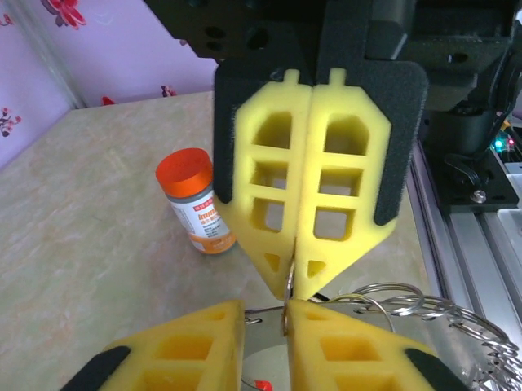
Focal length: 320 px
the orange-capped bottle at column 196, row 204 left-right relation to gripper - left
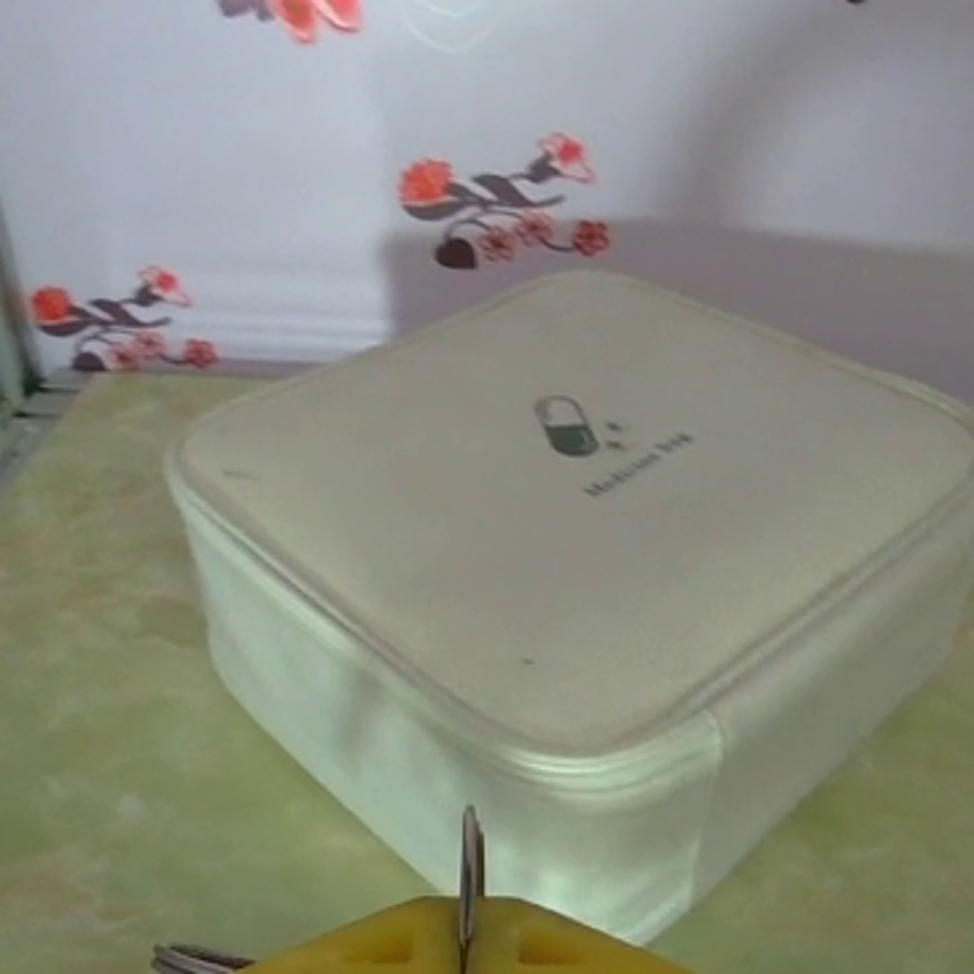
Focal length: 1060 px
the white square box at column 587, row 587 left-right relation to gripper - right
